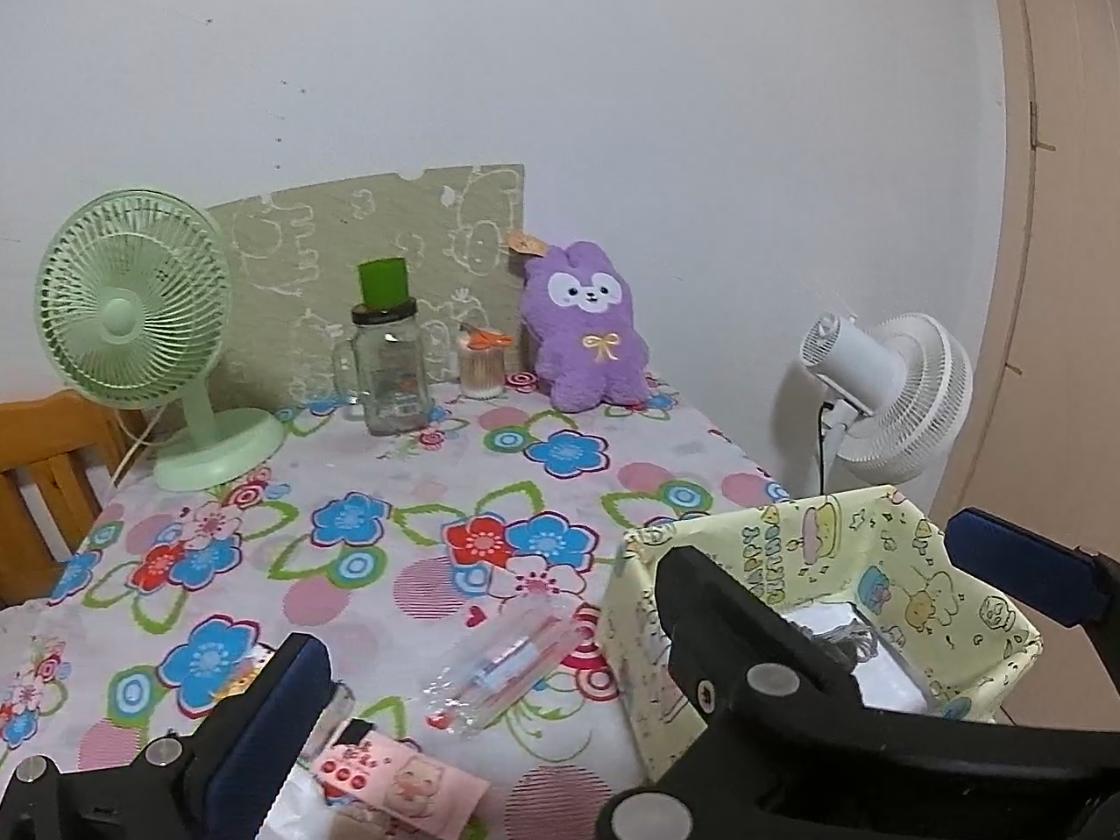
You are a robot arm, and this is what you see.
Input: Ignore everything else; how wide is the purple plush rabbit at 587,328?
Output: 11.5 centimetres
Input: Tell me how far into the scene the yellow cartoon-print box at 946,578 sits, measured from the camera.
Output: 24.3 centimetres
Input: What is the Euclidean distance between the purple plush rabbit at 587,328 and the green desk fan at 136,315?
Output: 47.0 centimetres
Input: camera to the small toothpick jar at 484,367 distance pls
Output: 63.3 centimetres
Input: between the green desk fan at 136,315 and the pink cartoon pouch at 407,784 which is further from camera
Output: The green desk fan
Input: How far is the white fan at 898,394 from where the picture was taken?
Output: 66.4 centimetres
